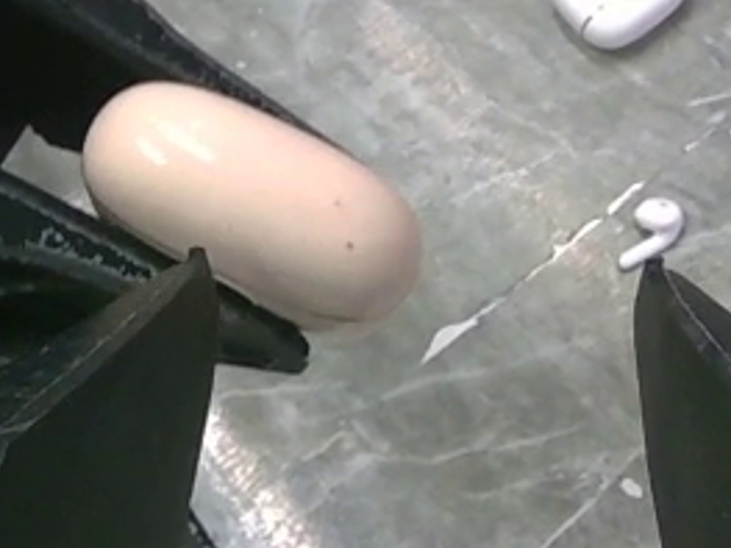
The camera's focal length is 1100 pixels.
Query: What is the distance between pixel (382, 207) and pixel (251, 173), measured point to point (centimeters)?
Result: roughly 2.0 cm
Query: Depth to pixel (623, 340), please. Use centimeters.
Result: roughly 41.0 cm
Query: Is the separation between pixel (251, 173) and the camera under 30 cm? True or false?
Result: true
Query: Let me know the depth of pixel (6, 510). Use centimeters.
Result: roughly 8.8 cm
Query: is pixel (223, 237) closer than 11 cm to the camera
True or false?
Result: false
